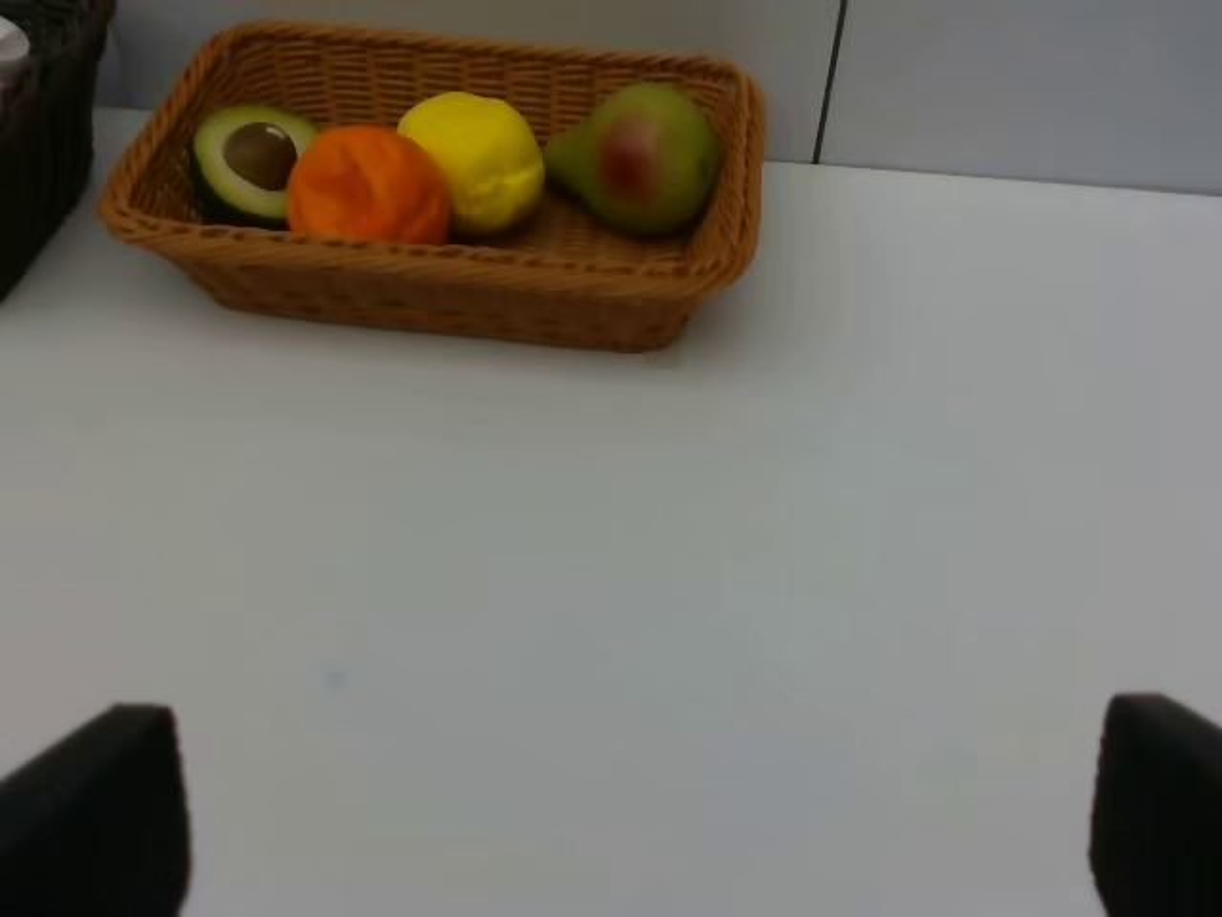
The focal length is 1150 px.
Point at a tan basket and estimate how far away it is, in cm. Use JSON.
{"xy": [442, 291], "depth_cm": 49.8}
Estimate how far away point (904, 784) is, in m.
0.382
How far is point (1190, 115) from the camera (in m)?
0.606
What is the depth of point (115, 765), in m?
0.103
